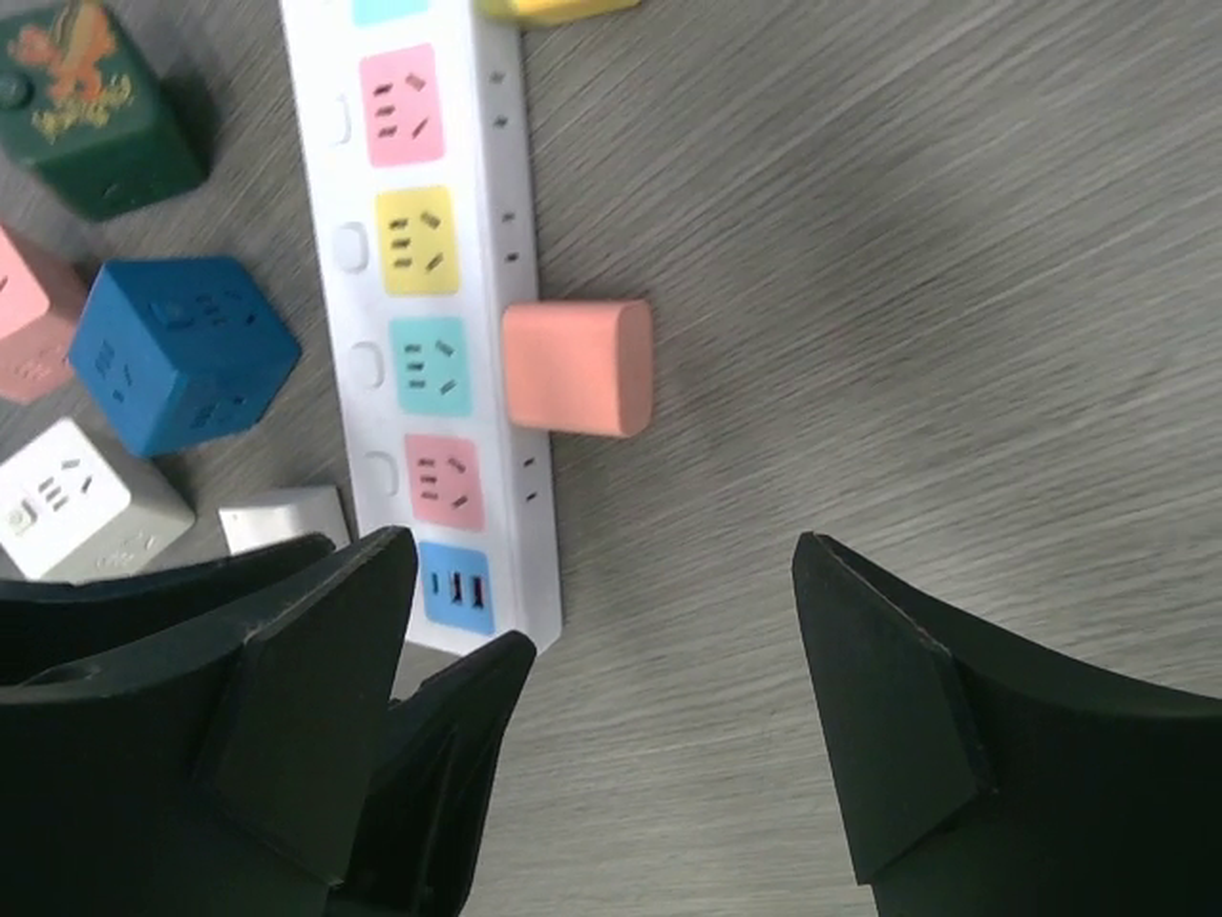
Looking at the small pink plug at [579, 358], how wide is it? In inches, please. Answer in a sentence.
Width-wise, the small pink plug at [579, 358] comes in at 2 inches.
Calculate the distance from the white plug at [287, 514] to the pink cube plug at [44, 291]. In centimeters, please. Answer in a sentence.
In the real scene, the white plug at [287, 514] and the pink cube plug at [44, 291] are separated by 16 centimeters, point to point.
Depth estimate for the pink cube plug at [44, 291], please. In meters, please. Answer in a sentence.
From where the picture was taken, the pink cube plug at [44, 291] is about 0.35 meters away.
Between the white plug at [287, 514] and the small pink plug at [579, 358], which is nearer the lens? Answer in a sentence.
Comparing the small pink plug at [579, 358] with the white plug at [287, 514], the nearer to the camera is the small pink plug.
